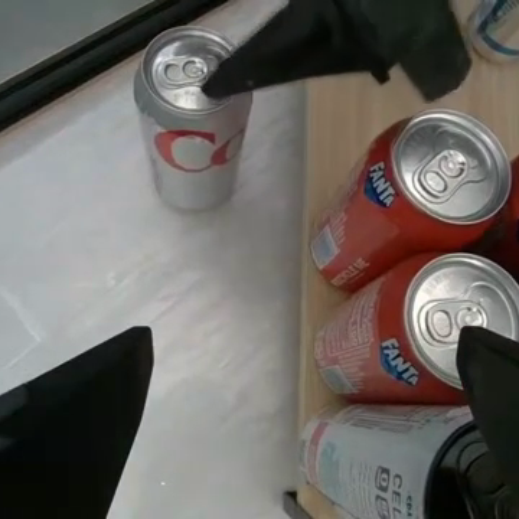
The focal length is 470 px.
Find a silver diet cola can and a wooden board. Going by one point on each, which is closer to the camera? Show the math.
Silver diet cola can: at (193, 124), depth ≈ 24.2 cm
Wooden board: at (355, 105), depth ≈ 34.4 cm
Depths: 24.2 < 34.4
Closer: silver diet cola can
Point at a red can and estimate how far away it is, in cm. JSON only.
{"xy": [418, 203], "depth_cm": 19.2}
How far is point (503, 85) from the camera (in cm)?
37.2
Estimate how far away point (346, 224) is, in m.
0.242
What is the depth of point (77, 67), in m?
0.355
